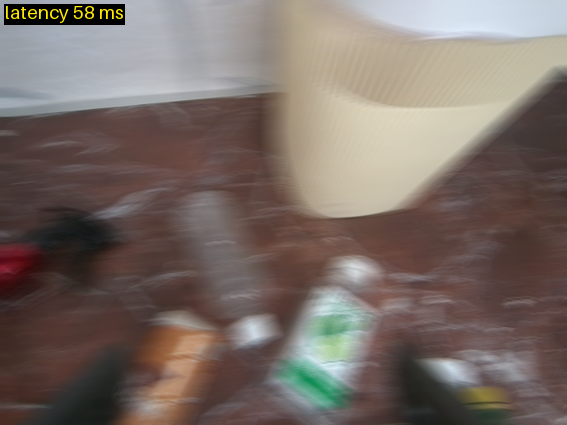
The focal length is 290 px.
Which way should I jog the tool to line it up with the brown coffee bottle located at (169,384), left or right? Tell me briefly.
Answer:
Looks like left.
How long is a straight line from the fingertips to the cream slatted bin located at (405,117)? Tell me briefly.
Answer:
Roughly 215 mm.
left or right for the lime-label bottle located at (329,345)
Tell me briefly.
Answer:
Confirmed: right.
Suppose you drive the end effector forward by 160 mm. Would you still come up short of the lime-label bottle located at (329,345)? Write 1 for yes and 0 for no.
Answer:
0
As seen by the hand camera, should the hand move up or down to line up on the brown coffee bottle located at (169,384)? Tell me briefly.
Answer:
Head down to aim at the brown coffee bottle located at (169,384).
